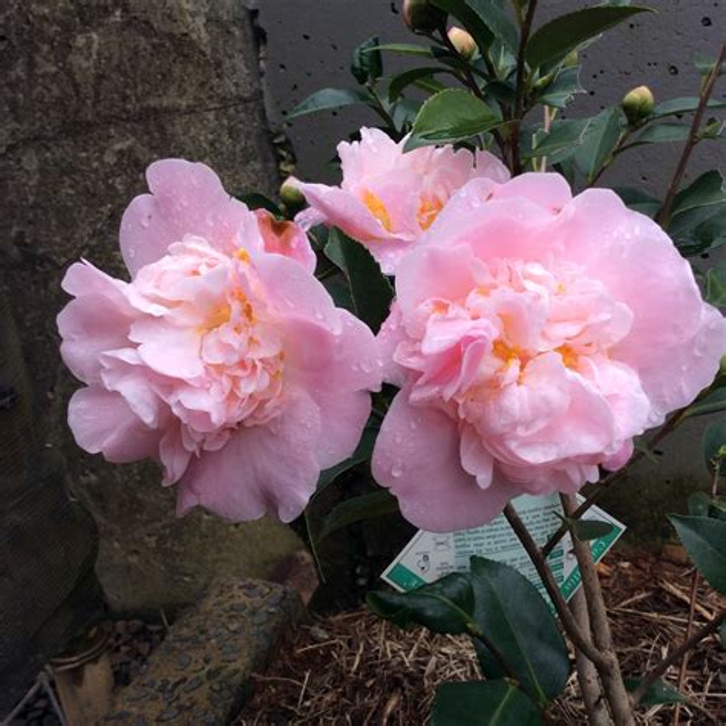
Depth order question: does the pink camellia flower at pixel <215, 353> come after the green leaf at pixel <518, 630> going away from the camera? no
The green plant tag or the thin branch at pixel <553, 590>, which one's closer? the thin branch
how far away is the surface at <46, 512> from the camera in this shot roughly 0.644 metres
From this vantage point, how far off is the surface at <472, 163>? roughly 0.408 metres
